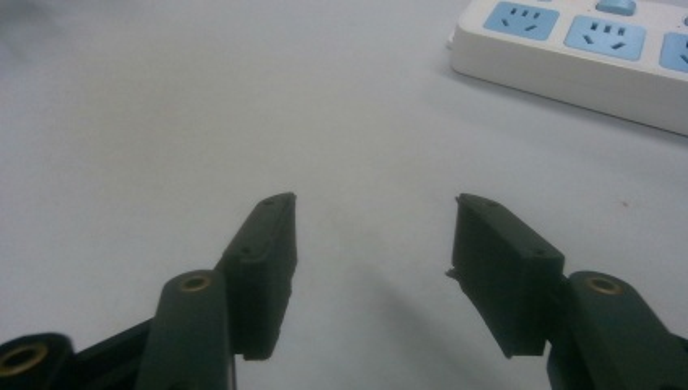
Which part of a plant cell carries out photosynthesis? The chloroplast
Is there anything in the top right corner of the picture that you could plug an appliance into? Yes, a power strip
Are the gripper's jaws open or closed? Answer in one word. Open
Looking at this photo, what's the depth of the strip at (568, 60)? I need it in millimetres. 176
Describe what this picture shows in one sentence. Two dark gripper fingers reach over a plain pale surface, with a white power strip with blue socket panels partly visible at the top right.
